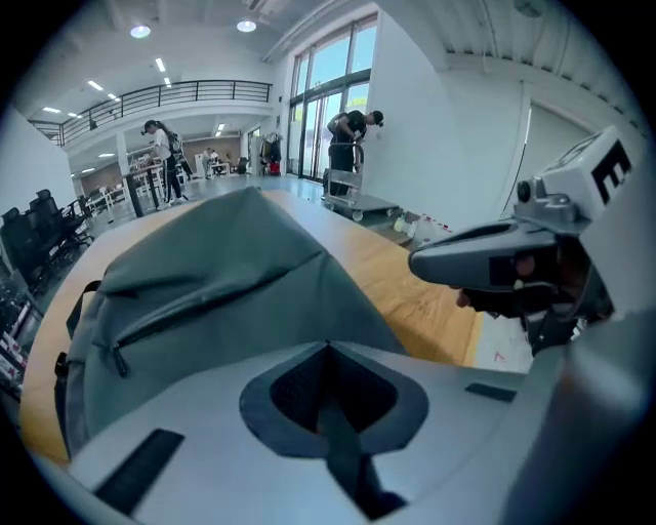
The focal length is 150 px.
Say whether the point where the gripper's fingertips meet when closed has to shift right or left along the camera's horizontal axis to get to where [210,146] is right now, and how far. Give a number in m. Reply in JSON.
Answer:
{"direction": "left", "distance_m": 5.010}

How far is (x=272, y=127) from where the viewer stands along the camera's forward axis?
4.214 metres

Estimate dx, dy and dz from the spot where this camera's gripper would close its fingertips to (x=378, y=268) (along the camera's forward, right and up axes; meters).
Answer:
(0.203, 0.102, 0.047)

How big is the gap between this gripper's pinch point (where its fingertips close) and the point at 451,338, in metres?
0.206

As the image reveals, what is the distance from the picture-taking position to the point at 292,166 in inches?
179.92

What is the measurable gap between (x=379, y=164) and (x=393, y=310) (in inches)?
110.41

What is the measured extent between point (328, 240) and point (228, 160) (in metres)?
8.188

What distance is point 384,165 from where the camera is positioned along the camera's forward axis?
2193mm

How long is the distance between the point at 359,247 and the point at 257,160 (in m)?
6.360

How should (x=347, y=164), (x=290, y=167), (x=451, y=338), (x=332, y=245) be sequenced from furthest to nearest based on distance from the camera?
(x=290, y=167) > (x=347, y=164) > (x=332, y=245) > (x=451, y=338)

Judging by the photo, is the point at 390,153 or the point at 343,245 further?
the point at 390,153

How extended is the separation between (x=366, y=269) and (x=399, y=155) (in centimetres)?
258.8

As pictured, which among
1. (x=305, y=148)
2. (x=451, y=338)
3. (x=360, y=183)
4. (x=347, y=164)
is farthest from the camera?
(x=305, y=148)

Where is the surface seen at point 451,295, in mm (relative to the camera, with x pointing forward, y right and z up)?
(260, 254, -63)

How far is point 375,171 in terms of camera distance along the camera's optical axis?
93.06 inches

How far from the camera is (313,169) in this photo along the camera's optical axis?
3.929 m

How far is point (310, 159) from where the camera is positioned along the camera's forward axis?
388.3 centimetres

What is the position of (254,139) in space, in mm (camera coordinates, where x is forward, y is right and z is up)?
(4447, -2626, 4602)

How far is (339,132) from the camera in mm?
1663

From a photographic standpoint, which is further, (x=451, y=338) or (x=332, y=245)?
(x=332, y=245)

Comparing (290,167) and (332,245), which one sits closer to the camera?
(332,245)

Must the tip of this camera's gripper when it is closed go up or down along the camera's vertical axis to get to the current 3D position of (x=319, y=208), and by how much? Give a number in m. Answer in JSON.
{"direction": "up", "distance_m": 0.273}

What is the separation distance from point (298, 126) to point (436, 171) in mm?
4230

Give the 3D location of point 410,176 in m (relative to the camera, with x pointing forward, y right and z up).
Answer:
(1.963, 1.262, 1.325)

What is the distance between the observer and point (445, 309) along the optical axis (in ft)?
0.762

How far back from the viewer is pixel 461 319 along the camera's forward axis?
21.4 cm

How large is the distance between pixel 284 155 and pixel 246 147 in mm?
2777
